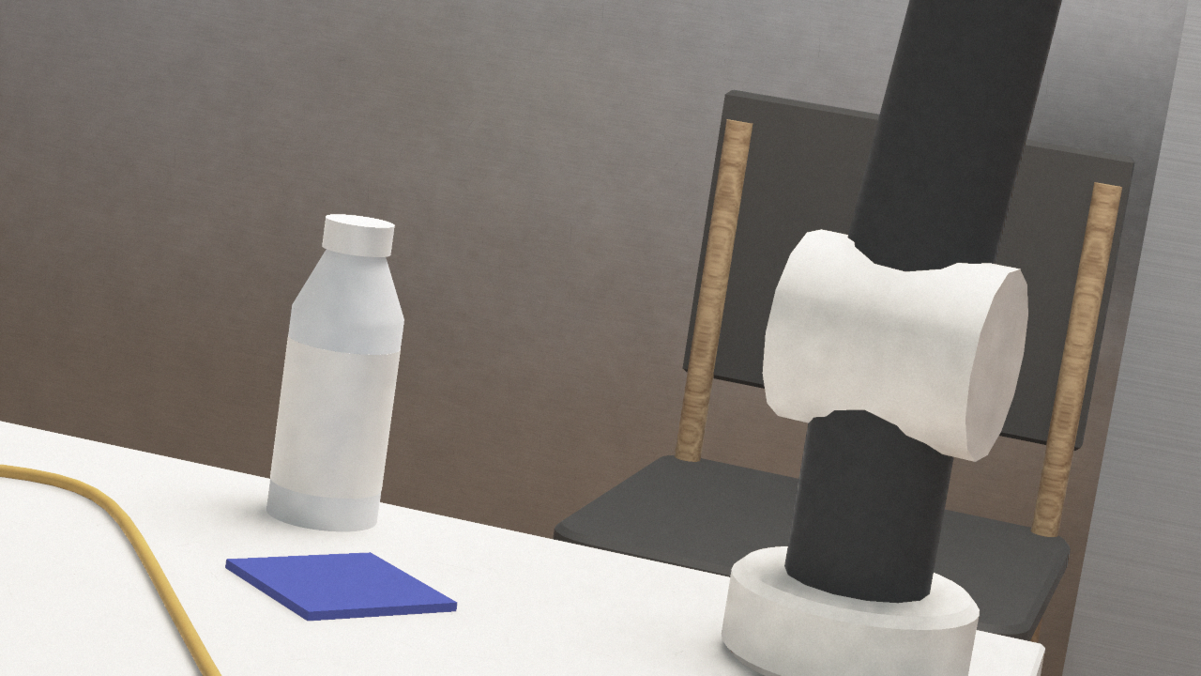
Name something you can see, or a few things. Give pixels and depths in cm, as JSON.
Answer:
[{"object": "bottle", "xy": [339, 383], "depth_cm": 105.1}]

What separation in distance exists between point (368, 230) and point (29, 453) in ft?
0.659

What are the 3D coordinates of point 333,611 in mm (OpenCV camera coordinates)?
(-102, 105, 939)

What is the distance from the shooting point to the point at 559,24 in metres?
3.504

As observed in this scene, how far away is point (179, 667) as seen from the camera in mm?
859

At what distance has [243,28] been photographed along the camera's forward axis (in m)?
3.646

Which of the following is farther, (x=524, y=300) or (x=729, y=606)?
(x=524, y=300)

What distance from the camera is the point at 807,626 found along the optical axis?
0.932 m

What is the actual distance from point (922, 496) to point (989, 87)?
15.9cm

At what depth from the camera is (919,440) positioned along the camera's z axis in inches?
36.91

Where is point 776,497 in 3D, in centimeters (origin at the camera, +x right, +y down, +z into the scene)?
(17.8, 16.1, 247.1)

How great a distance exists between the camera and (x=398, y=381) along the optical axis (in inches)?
143.53

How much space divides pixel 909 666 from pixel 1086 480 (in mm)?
2498

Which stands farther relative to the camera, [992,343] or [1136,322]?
[1136,322]

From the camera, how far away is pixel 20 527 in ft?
3.280

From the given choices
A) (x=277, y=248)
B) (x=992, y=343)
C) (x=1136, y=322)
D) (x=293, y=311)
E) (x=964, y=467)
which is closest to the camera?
(x=992, y=343)

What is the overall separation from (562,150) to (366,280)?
8.160 feet

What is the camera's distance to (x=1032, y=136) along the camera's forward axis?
3331mm
